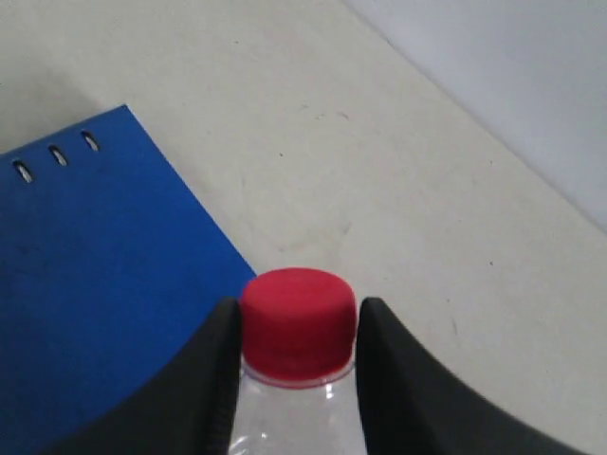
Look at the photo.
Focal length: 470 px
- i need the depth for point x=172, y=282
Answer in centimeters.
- About 26.5 centimeters
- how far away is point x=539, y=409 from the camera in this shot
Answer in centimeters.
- About 36.4 centimeters
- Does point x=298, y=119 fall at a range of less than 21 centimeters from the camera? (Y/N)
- N
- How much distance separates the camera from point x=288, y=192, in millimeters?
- About 348 millimeters
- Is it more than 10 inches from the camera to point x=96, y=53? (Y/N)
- Y
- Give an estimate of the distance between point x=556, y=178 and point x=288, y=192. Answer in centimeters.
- About 30.0 centimeters
